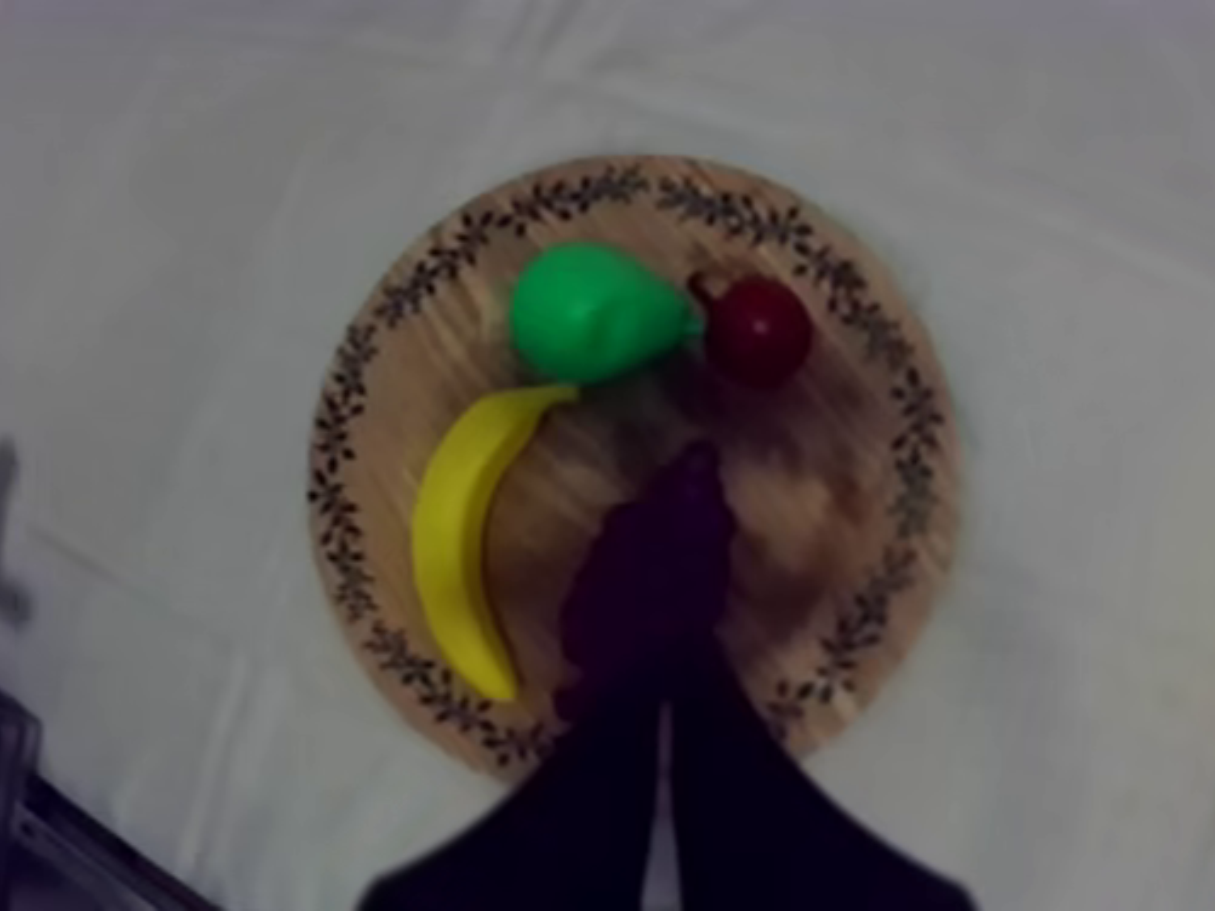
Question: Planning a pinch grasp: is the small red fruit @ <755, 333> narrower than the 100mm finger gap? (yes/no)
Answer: yes

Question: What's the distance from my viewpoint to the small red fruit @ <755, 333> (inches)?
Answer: ~15.3in

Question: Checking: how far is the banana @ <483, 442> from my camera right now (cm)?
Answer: ~40.9cm

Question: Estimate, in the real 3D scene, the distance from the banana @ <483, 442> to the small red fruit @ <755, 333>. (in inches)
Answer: ~5.0in

